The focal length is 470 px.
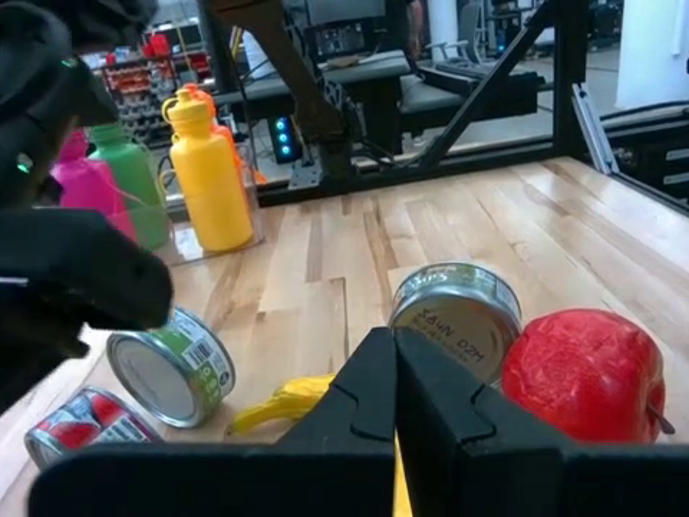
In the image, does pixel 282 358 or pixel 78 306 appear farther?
pixel 282 358

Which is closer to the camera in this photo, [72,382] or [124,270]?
[124,270]

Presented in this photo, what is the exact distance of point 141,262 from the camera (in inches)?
6.62

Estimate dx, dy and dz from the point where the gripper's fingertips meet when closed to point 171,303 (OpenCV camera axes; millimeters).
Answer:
(-81, -2, 78)

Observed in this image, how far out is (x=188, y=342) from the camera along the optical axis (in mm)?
292

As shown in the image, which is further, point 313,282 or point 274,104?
point 274,104

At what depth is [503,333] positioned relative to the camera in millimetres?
275

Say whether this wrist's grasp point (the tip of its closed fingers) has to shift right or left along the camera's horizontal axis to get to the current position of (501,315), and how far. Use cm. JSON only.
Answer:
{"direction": "right", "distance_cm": 8.0}

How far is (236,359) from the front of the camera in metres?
0.388

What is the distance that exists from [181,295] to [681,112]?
0.807m

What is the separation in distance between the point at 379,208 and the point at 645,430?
474mm

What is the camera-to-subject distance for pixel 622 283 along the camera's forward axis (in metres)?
0.387

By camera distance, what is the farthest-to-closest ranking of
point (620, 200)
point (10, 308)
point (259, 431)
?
point (620, 200), point (259, 431), point (10, 308)

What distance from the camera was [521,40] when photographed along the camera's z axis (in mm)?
694

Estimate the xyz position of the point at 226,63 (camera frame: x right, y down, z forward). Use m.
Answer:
(-0.246, -0.403, 0.968)

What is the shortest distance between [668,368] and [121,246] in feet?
1.063

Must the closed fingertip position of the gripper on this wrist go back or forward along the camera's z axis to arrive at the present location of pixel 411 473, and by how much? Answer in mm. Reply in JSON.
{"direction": "back", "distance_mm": 26}

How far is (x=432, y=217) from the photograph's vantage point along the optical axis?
1.944 ft

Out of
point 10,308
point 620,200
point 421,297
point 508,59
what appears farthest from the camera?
point 508,59

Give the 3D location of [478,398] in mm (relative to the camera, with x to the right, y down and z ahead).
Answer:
(20, 21, 70)

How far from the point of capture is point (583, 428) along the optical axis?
209 millimetres

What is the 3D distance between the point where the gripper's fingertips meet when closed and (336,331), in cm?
29.4

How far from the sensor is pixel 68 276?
13.8cm

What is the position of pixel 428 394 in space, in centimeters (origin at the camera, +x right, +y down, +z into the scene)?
(1.3, 2.1, 7.2)

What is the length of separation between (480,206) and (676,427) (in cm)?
38.3

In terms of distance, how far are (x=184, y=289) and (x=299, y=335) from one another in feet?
0.618

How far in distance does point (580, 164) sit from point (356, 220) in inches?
13.62
